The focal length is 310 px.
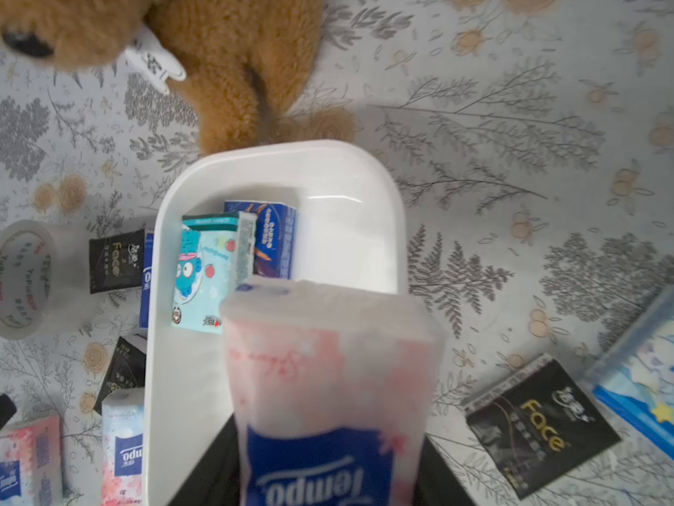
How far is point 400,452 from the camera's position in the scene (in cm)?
6.7

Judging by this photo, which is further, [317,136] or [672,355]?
[317,136]

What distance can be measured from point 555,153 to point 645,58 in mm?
74

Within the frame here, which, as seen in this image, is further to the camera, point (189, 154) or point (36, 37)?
point (189, 154)

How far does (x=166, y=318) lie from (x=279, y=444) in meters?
0.177

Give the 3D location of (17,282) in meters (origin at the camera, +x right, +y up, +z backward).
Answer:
(-0.310, -0.027, -0.285)

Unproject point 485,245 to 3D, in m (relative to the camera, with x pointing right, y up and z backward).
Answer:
(0.101, 0.005, -0.219)

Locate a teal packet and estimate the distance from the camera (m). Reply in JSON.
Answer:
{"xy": [207, 275], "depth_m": 0.194}

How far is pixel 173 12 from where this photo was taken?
0.543 feet

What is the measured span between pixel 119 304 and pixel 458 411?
0.302m

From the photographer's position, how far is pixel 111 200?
0.297m

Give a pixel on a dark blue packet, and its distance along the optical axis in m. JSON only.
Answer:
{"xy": [271, 236], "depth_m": 0.218}

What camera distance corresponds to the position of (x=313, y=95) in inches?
10.02

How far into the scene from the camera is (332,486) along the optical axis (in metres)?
0.066

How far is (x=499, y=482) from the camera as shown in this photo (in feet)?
0.685

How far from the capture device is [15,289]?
28.3 centimetres

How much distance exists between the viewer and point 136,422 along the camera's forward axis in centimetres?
22.4

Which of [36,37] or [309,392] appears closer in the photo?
[309,392]

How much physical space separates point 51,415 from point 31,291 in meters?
0.115
